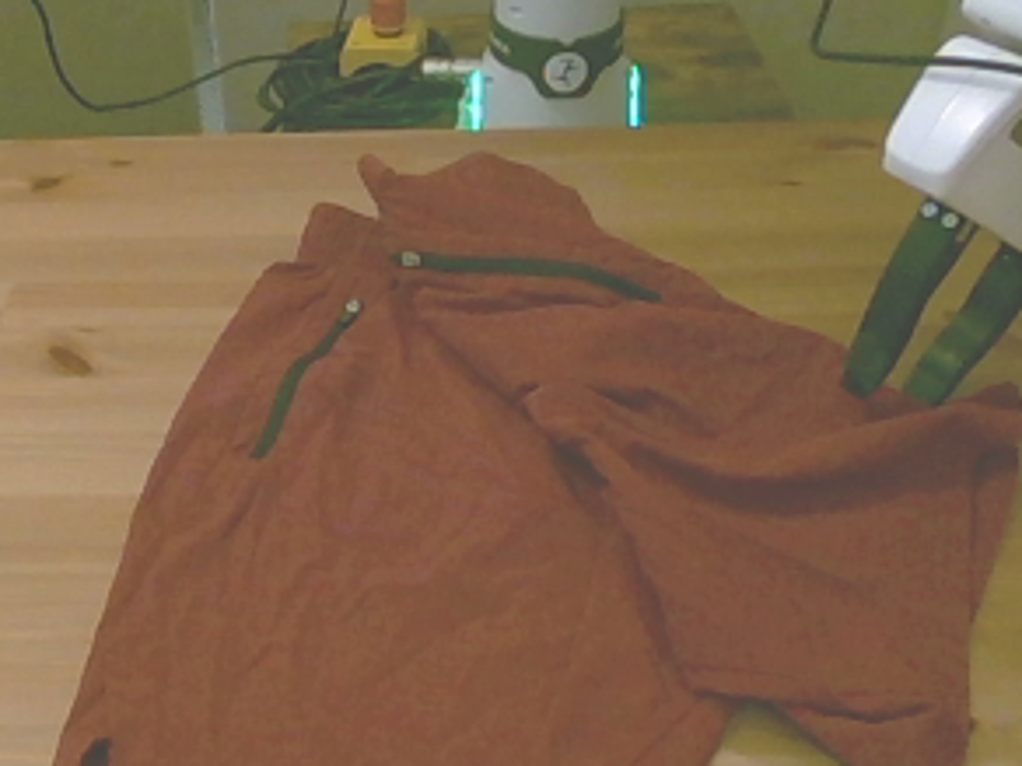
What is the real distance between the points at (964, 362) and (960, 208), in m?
0.111
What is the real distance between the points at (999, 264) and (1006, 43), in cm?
14.5
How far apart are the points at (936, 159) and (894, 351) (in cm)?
10.5
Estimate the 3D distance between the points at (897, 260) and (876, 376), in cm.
5.7
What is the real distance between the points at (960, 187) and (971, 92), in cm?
4.2
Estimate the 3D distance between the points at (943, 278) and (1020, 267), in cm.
7.5
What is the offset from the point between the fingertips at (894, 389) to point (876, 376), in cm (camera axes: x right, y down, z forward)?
-2.2, -1.1, -3.5
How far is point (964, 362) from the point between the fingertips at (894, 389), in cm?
4.3
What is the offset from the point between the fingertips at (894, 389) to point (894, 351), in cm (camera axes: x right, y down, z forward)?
-1.5, -2.3, -3.8
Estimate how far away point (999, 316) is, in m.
0.698
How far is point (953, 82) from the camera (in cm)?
60.9
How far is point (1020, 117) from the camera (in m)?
0.615
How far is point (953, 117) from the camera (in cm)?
60.3
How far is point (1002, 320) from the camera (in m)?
0.701
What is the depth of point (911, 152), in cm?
61.2
